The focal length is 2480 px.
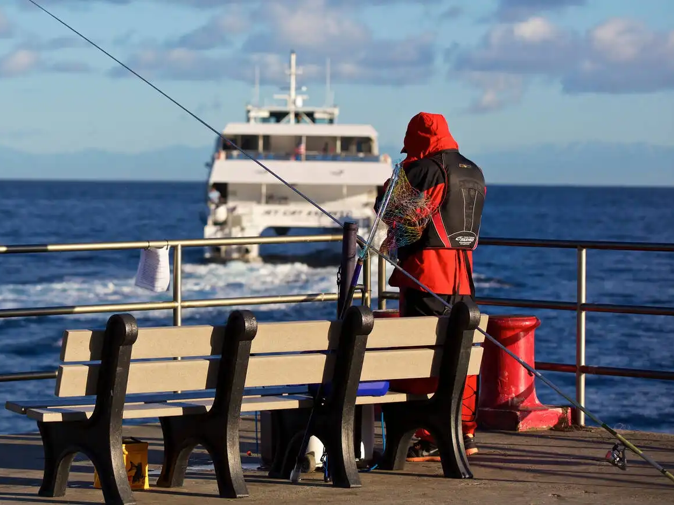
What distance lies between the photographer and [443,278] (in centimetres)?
1160

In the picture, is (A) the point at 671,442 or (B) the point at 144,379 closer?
(B) the point at 144,379

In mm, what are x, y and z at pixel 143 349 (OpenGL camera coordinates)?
(-767, -384, -9831)

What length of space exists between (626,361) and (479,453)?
32963 millimetres

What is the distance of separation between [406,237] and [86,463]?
216 centimetres

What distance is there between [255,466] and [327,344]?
174 cm

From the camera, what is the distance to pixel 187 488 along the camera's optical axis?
11042 mm

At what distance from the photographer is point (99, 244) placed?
43.1ft

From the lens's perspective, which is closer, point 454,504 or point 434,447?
point 454,504

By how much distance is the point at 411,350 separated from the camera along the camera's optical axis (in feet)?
36.5

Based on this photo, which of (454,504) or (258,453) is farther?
(258,453)

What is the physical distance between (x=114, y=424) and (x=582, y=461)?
3.24 m

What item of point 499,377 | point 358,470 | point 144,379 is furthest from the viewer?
point 499,377

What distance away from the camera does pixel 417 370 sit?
36.4ft

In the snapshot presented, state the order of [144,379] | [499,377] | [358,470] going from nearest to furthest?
[144,379] → [358,470] → [499,377]

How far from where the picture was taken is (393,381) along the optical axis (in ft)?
39.2

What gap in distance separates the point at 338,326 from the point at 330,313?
49.7 m

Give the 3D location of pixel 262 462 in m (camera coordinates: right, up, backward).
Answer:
(-0.36, -1.01, -11.99)

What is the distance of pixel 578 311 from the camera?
14.5 metres

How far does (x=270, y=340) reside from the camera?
10.3 metres

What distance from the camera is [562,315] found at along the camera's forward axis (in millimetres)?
58668

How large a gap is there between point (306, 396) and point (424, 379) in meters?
0.63

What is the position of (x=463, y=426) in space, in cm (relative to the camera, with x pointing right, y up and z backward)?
(64, -88, -1249)
